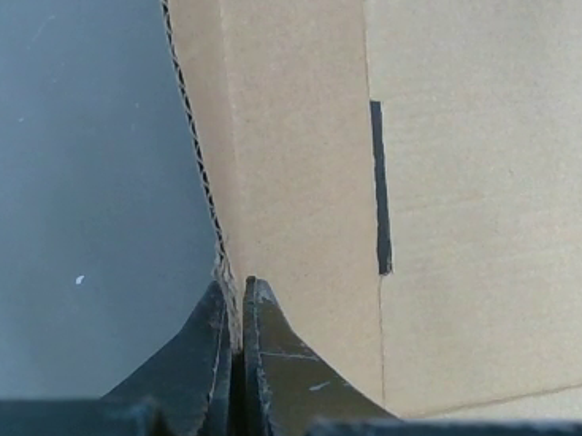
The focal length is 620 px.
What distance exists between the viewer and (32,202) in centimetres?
25.2

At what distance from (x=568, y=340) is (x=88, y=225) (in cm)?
18.9

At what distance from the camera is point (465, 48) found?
0.662 feet

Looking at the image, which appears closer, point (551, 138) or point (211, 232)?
point (551, 138)

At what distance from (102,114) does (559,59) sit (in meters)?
0.18

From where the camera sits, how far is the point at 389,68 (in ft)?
0.65

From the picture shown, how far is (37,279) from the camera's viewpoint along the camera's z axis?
242mm

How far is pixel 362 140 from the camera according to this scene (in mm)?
197

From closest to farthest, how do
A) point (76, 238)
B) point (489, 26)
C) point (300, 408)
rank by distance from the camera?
point (300, 408) → point (489, 26) → point (76, 238)

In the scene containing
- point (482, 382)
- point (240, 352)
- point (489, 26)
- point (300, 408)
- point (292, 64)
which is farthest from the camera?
point (482, 382)

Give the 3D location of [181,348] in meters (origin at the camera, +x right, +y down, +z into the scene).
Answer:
(-0.018, 0.021, 0.100)

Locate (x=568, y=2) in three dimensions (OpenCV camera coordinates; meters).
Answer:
(0.089, -0.070, 0.207)

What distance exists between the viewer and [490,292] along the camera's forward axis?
0.22m

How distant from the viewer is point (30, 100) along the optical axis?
0.875ft

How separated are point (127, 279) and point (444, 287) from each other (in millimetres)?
122

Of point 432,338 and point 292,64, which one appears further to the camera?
point 432,338

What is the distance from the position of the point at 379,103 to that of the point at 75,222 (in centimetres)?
13.4

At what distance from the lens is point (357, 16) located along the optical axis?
0.19m

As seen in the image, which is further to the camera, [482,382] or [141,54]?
[141,54]

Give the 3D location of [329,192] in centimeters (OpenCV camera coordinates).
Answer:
(1.1, -0.8, 19.3)

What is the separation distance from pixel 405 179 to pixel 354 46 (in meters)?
0.05

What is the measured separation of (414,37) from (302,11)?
40 mm

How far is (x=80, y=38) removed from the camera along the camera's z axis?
0.913 feet
